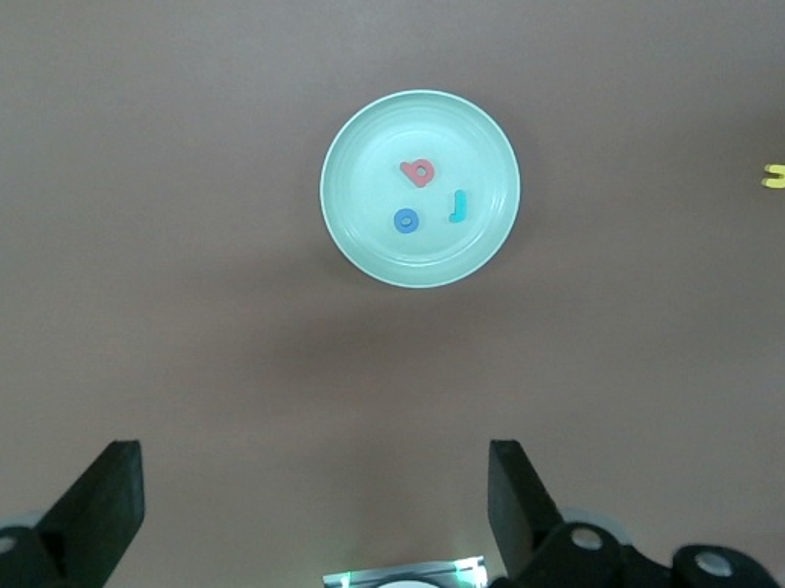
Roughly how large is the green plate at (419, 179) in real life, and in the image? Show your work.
Physical size: about 19.7 cm
Opposite edges: (320, 189), (519, 189)
Size in pixels = 519 - 320 = 199 px
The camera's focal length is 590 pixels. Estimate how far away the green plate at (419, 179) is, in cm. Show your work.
Depth = focal length * physical size / size in pixels = 590 * 19.7 / 199 = 58.4 cm
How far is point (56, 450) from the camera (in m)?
0.67
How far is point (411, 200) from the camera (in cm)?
60.4
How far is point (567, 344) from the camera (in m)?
0.64
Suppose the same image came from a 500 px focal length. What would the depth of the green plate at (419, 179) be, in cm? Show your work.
Depth = focal length * physical size / size in pixels = 500 * 19.7 / 199 = 49.5 cm
